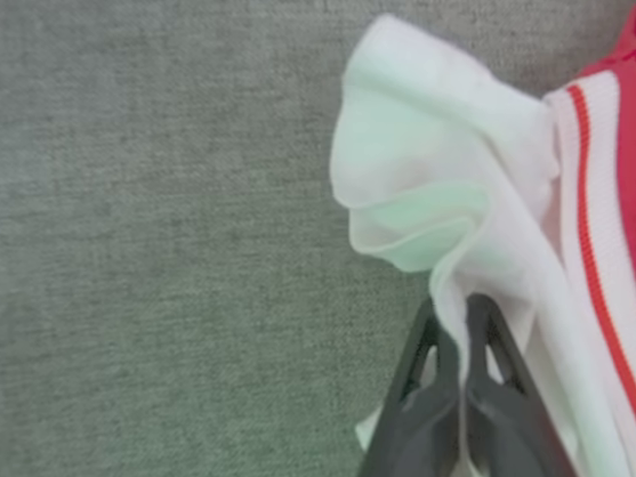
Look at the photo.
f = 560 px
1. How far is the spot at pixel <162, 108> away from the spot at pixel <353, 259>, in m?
approx. 0.05 m
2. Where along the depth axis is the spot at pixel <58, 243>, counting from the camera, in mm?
approx. 127 mm
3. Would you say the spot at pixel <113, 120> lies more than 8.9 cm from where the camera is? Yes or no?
yes
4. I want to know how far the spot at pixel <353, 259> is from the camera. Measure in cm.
approx. 12 cm
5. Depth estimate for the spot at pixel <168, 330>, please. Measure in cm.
approx. 13 cm
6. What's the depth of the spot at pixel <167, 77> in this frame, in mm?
approx. 125 mm
